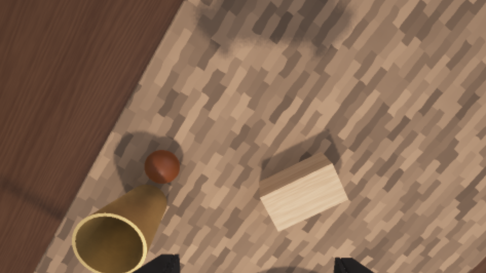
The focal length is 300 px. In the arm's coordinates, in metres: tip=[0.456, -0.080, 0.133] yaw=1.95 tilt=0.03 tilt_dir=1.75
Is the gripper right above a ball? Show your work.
Ball: at (161, 166)
Going straight down, the gripper lands at: (254, 160)
Offset right in the picture ≈ -0.103 m
Offset up in the picture ≈ 0.001 m
Picture right, in the arm's axes = (cos(yaw), sin(yaw)) = (cos(1.95), sin(1.95)) = (-0.370, 0.929)
Picture up, in the arm's axes = (-sin(yaw), cos(yaw)) = (-0.929, -0.370)
Move = offset right × picture right + offset up × picture up = -0.103 × (-0.370, 0.929) + 0.001 × (-0.929, -0.370) = (0.037, -0.096) m
Goal = tip + move = (0.456, -0.080) + (0.037, -0.096) = (0.493, -0.176) m
Length of the move = √(0.037² + (-0.096)²) = 0.103 m
Lined up (within 0.02 m)? 0.103 ≥ 0.02, so no
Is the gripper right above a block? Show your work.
Block: at (301, 191)
Going straight down, the gripper lands at: (254, 160)
Offset right in the picture ≈ 0.051 m
Offset up in the picture ≈ -0.020 m
Picture right, in the arm's axes = (cos(yaw), sin(yaw)) = (cos(1.95), sin(1.95)) = (-0.370, 0.929)
Picture up, in the arm's axes = (-sin(yaw), cos(yaw)) = (-0.929, -0.370)
Move = offset right × picture right + offset up × picture up = 0.051 × (-0.370, 0.929) + (-0.020) × (-0.929, -0.370) = (0.000, 0.055) m
Goal = tip + move = (0.456, -0.080) + (0.000, 0.055) = (0.456, -0.025) m
Length of the move = √(0.000² + 0.055²) = 0.055 m
Lined up (within 0.02 m)? 0.055 ≥ 0.02, so no
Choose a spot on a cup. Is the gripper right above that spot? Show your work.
Cup: at (115, 237)
Going straight down, the gripper lands at: (254, 160)
Offset right in the picture ≈ -0.154 m
Offset up in the picture ≈ -0.076 m
Picture right, in the arm's axes = (cos(yaw), sin(yaw)) = (cos(1.95), sin(1.95)) = (-0.370, 0.929)
Picture up, in the arm's axes = (-sin(yaw), cos(yaw)) = (-0.929, -0.370)
Move = offset right × picture right + offset up × picture up = -0.154 × (-0.370, 0.929) + (-0.076) × (-0.929, -0.370) = (0.128, -0.115) m
Goal = tip + move = (0.456, -0.080) + (0.128, -0.115) = (0.584, -0.195) m
Length of the move = √(0.128² + (-0.115)²) = 0.172 m
Lined up (within 0.02 m)? 0.172 ≥ 0.02, so no
